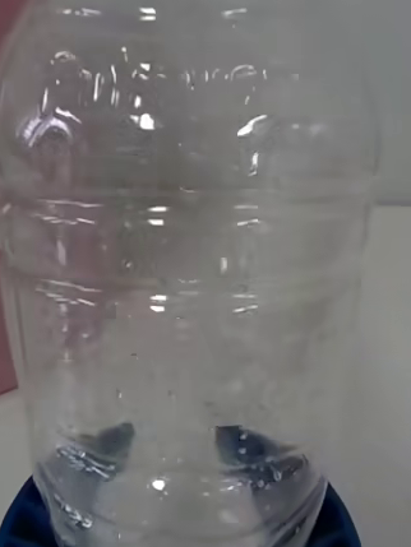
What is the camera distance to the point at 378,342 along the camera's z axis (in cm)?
25.5

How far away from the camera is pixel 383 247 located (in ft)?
1.040

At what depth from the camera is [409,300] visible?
0.914ft

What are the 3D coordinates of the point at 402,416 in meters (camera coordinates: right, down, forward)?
(0.085, 0.062, 0.220)

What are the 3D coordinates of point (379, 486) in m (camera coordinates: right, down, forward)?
(0.067, 0.082, 0.195)

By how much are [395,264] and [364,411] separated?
0.371 ft

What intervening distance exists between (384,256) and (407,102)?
9.5 cm

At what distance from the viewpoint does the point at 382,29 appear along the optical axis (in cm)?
28.8

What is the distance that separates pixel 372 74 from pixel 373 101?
0.017 metres

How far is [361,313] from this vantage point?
10.74 inches

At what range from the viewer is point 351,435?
213 mm

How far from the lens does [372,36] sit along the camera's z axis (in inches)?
11.45

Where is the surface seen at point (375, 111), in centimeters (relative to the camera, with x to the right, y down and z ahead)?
(10.5, -10.1, 31.9)

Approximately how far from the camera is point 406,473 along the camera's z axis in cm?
19.8

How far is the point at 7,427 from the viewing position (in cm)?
22.2
